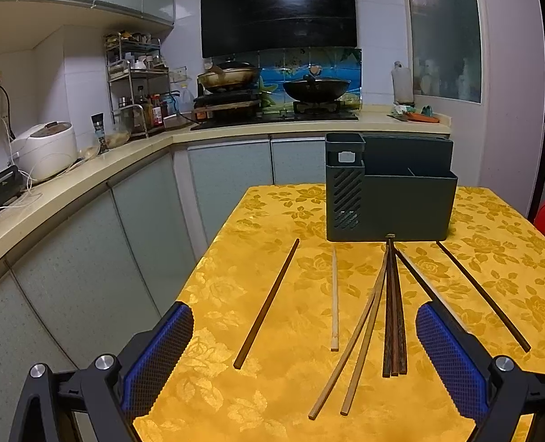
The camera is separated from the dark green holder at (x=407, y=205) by 39.0 cm.
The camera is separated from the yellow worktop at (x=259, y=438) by 17.8 cm.
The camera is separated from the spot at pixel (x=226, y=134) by 110.0 cm.
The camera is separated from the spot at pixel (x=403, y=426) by 16.5 cm.
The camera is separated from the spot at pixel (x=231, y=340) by 28.3 cm.
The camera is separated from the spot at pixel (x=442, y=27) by 83.1 cm.
